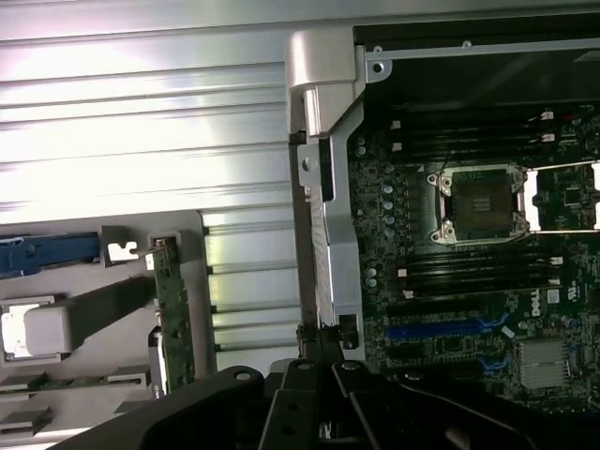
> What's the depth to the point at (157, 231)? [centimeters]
approx. 36 cm
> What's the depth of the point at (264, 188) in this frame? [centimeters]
approx. 37 cm
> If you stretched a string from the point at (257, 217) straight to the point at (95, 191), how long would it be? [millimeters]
approx. 165 mm
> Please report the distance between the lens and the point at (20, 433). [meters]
approx. 0.34 m
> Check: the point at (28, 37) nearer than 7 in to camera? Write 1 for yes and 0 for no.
0
